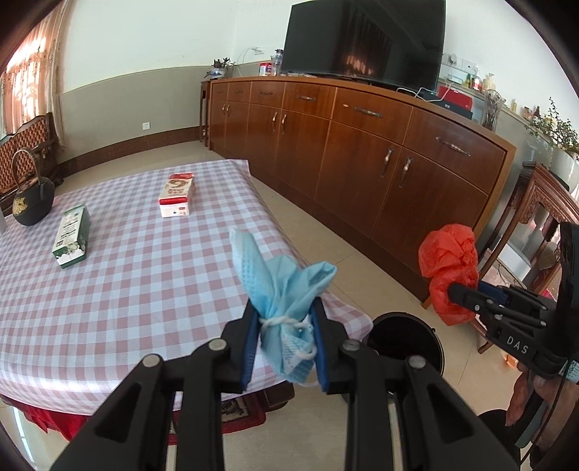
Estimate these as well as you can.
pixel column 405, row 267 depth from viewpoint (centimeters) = 87.8
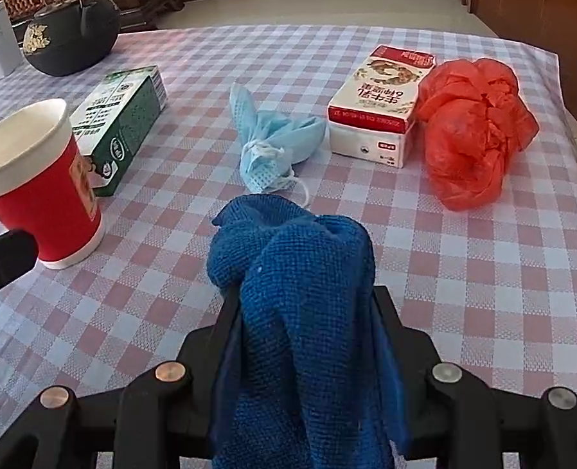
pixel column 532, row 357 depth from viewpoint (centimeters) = 14.2
